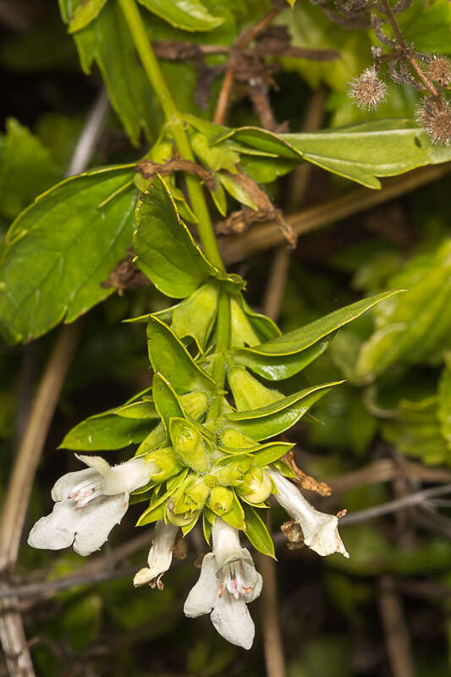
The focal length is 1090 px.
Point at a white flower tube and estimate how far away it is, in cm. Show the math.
Pixel: (226, 586)
Edge pixels: (221, 519), (231, 642)
Size in pixels = √((231 − 221)² + (642 − 519)²) = 123 px
True size ≈ 1.7 cm
Depth = focal length × true size / size in pixels = 1090 × 1.7 / 123 = 15.1 cm
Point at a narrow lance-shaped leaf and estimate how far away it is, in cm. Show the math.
Pixel: (317, 329)
Edge pixels: (246, 351), (398, 290)
Size in pixels = √((398 − 246)² + (351 − 290)²) = 164 px
True size ≈ 2.2 cm
Depth = focal length × true size / size in pixels = 1090 × 2.2 / 164 = 14.6 cm
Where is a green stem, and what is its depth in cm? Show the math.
Pixel: (220, 349)
Edge pixels: (215, 417), (225, 290)
Size in pixels = √((225 − 215)² + (417 − 290)²) = 127 px
True size ≈ 1.9 cm
Depth = focal length × true size / size in pixels = 1090 × 1.9 / 127 = 16.3 cm
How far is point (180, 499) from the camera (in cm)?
14.3
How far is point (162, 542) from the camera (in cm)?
14.8
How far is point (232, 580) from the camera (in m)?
0.15
